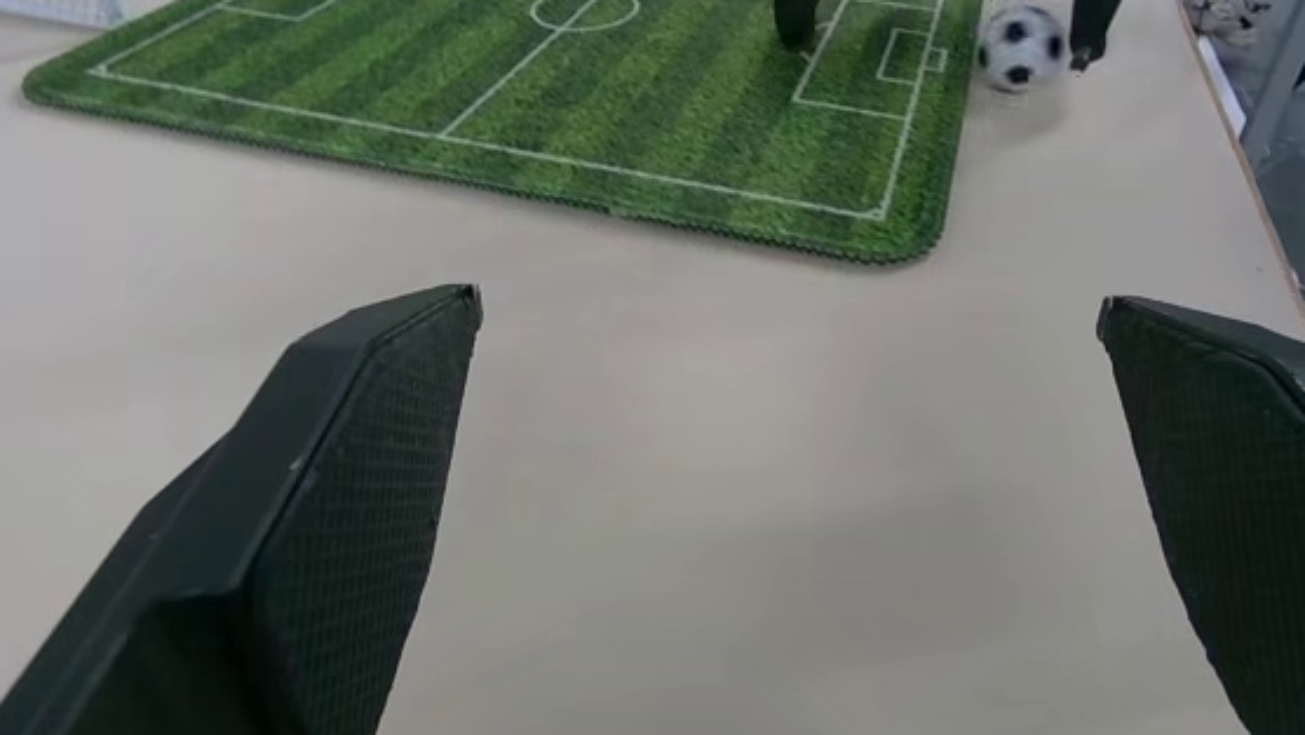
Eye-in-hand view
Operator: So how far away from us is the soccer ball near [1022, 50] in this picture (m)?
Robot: Estimated at 0.247 m.
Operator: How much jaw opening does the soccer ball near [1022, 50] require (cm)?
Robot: Something like 2.2 cm.
